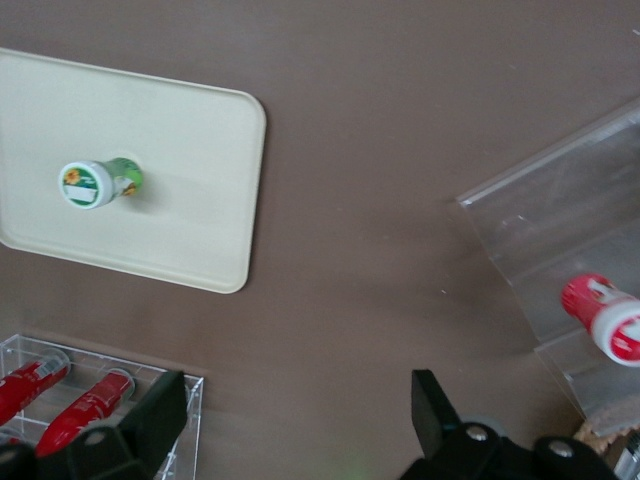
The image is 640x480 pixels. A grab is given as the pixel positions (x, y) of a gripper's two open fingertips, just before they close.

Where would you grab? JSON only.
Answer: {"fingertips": [[86, 150], [109, 212]]}

